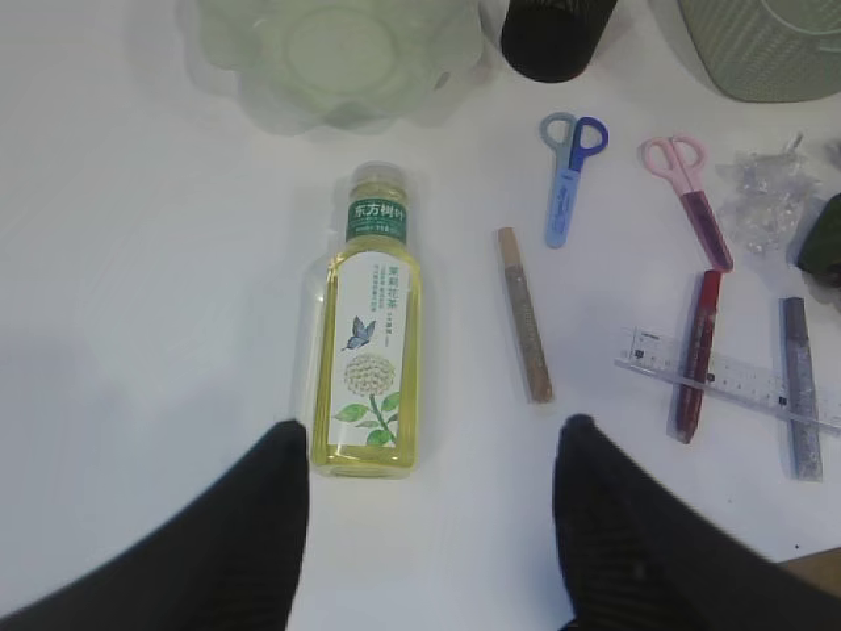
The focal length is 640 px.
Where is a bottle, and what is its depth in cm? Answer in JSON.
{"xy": [369, 371], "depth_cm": 36.4}
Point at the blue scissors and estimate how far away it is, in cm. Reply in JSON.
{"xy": [570, 154], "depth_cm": 50.6}
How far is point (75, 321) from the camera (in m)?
0.421
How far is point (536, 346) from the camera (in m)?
0.434
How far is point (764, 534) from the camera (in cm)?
41.2
